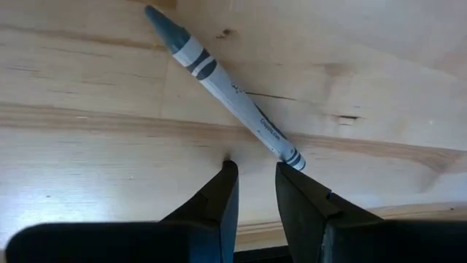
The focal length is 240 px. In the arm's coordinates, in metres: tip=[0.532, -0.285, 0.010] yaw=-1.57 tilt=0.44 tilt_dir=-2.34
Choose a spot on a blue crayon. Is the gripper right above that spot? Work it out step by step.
Blue crayon: pixel (190, 54)
Spot straight below the gripper: (256, 164)
Offset right in the picture ~ -0.025 m
Offset up in the picture ~ 0.057 m
Picture right, in the arm's axes = (cos(yaw), sin(yaw)) = (cos(-1.57), sin(-1.57)) = (0.001, -1.000)
Picture up, in the arm's axes = (-sin(yaw), cos(yaw)) = (1.000, 0.001)
Move = offset right * picture right + offset up * picture up = -0.025 * (0.001, -1.000) + 0.057 * (1.000, 0.001) = (0.057, 0.025) m
Goal = tip + move = (0.532, -0.285) + (0.057, 0.025) = (0.589, -0.260) m
Length of the move = sqrt(0.057**2 + 0.025**2) = 0.062 m
Lined up (within 0.02 m)? 0.062 >= 0.02, so no
